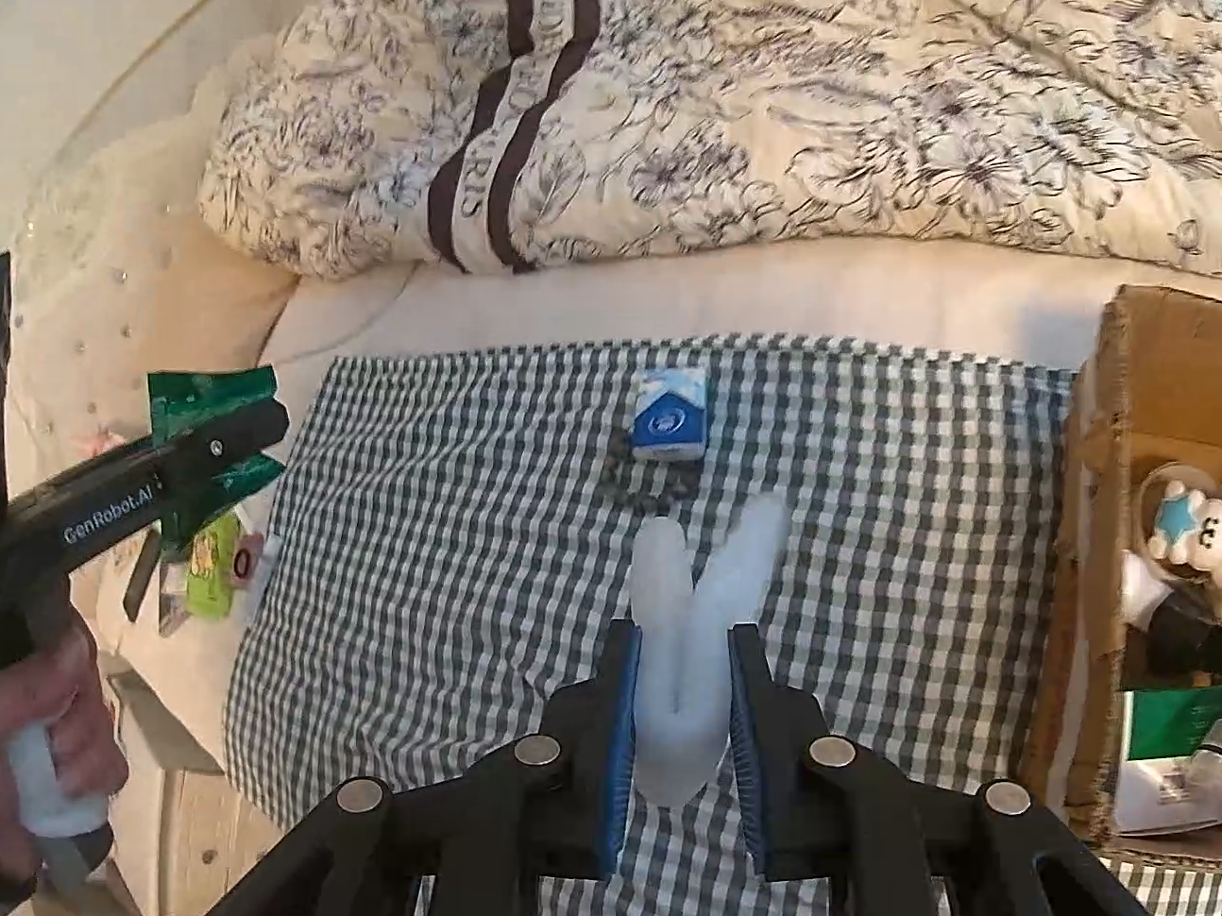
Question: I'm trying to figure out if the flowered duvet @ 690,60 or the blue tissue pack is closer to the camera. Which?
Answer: The blue tissue pack.

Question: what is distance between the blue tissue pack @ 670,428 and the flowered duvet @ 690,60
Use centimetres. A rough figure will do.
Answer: 46 cm.

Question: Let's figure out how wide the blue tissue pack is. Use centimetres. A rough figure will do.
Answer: 5 cm.

